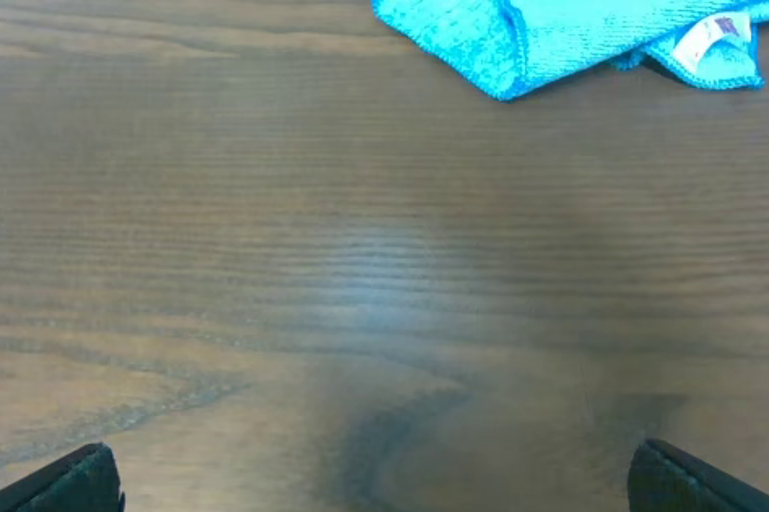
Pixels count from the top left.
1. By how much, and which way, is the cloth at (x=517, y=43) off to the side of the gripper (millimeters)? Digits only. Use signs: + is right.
+72
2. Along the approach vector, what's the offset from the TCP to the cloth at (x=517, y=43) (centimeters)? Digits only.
21.1
